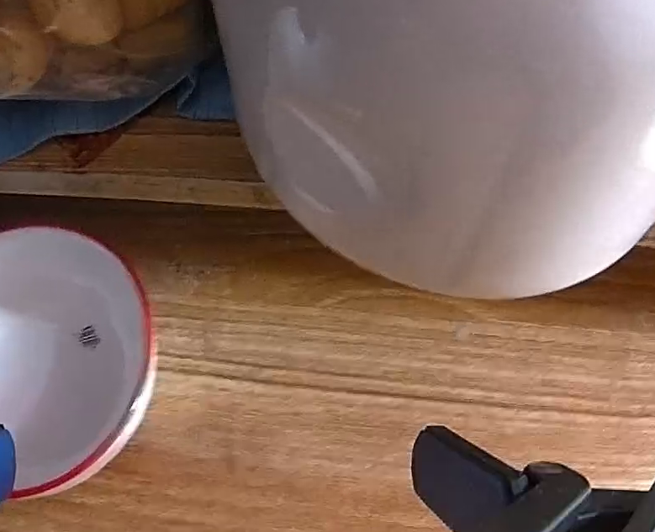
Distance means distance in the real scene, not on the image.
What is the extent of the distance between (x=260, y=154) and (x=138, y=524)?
0.389 feet

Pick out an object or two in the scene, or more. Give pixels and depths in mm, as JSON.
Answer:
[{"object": "white jug", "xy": [457, 50], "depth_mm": 74}]

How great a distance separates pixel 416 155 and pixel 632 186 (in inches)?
1.43

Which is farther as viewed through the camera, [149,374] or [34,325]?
[34,325]

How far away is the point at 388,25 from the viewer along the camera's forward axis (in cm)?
7.6

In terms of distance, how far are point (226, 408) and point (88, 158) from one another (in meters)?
0.088

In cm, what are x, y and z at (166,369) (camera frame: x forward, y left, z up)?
(19.7, 5.2, -3.4)

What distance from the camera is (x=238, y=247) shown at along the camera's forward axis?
0.720ft

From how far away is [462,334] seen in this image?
20.4 centimetres

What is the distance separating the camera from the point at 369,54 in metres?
0.082

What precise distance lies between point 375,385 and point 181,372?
6.3 centimetres

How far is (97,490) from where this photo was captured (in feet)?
0.580

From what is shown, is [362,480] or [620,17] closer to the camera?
[620,17]

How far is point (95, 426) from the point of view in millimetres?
175

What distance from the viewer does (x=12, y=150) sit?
15.5 centimetres

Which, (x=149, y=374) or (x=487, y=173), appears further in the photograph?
(x=149, y=374)

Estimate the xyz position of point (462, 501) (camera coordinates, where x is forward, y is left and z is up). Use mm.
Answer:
(109, -26, -43)

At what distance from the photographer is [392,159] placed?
96 millimetres
